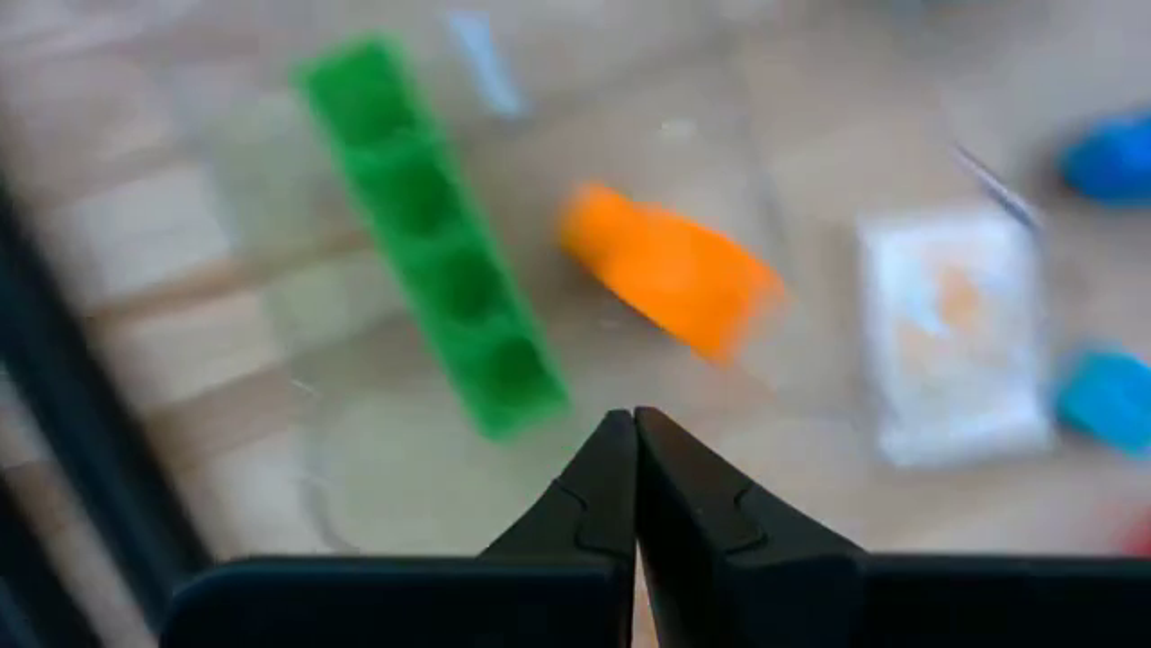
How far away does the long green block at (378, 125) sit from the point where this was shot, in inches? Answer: Roughly 7.1 inches.
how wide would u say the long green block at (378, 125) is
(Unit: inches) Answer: Roughly 1.3 inches.
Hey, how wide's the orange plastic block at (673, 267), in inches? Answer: Roughly 1.2 inches.
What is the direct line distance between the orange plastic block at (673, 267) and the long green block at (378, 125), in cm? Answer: Roughly 10.1 centimetres.
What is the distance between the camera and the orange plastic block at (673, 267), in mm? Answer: Roughly 178 millimetres.
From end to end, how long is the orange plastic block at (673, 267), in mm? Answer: Roughly 71 millimetres.
